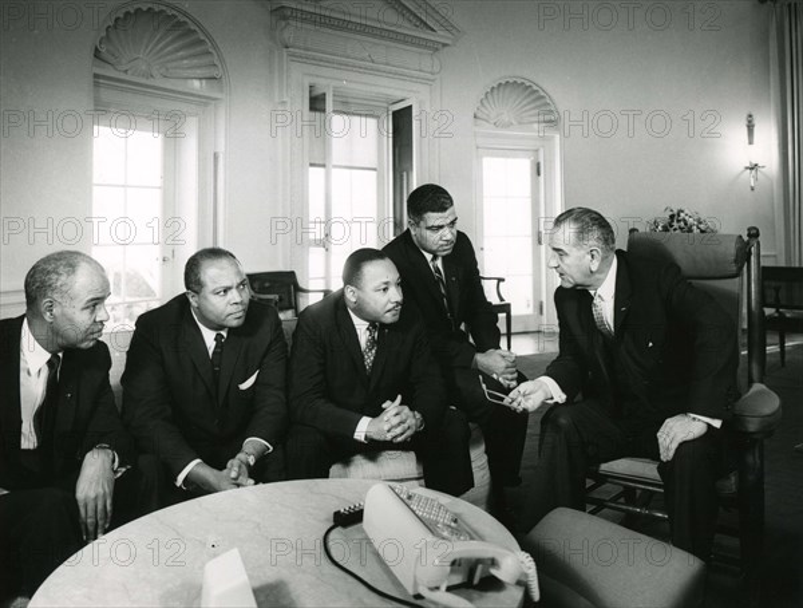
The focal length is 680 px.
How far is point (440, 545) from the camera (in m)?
1.19
